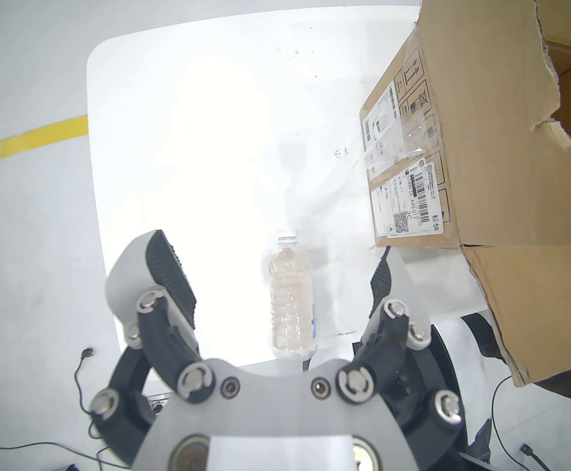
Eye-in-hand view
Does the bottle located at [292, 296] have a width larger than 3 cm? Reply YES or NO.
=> YES
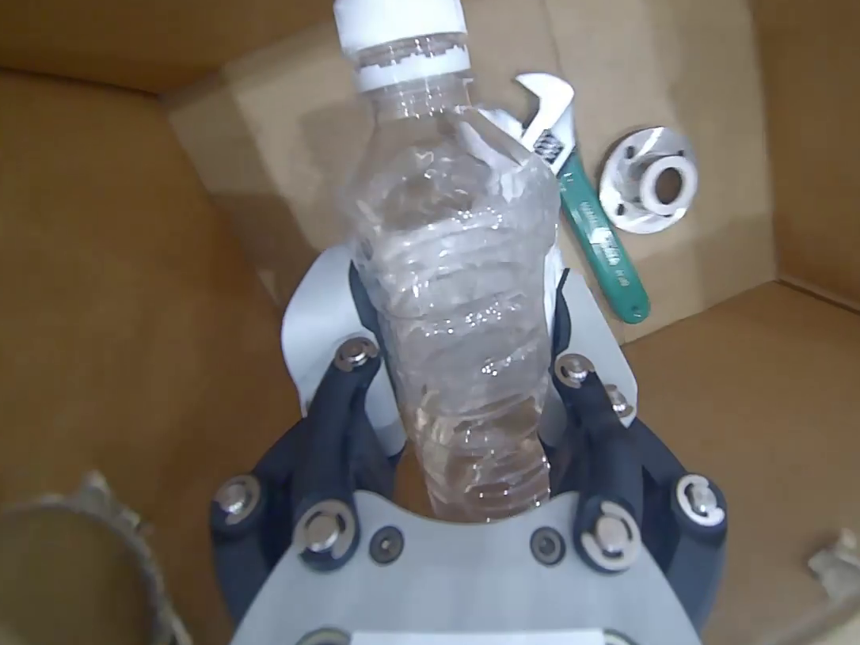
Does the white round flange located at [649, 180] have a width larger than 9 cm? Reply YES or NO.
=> NO
